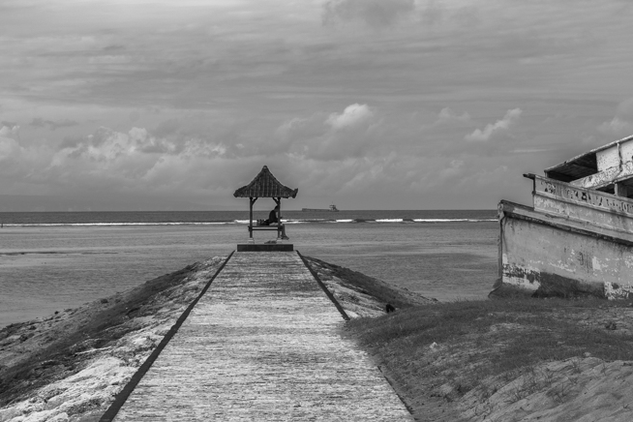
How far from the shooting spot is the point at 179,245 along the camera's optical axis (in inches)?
2727

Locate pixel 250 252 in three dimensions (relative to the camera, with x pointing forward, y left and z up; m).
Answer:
(34.93, 2.22, -1.38)

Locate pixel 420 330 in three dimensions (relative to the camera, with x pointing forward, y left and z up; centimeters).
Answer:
(1336, -134, -154)

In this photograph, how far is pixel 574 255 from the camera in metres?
21.8

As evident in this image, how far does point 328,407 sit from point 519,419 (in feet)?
5.88

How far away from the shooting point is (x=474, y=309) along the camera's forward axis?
14.9 metres

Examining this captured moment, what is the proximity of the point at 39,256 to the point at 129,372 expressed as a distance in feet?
156

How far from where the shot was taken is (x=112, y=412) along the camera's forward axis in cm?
901

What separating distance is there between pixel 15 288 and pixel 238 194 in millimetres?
8594

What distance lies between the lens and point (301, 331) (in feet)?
47.8

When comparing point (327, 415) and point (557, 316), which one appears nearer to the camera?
point (327, 415)

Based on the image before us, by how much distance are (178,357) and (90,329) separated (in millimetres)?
9109

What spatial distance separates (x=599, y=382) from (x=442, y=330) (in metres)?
4.49

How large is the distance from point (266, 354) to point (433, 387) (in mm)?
2781

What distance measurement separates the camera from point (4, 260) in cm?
5220

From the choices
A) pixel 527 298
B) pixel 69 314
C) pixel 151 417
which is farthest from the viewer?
pixel 69 314

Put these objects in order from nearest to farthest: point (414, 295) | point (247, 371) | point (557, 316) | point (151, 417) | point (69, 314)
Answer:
point (151, 417) → point (247, 371) → point (557, 316) → point (69, 314) → point (414, 295)

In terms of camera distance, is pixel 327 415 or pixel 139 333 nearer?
pixel 327 415

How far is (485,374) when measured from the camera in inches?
391

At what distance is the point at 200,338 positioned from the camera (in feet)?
45.2

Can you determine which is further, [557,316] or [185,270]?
[185,270]

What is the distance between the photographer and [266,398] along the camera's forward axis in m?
9.64

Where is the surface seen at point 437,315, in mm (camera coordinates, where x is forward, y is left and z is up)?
(14361, -1684, -1443)
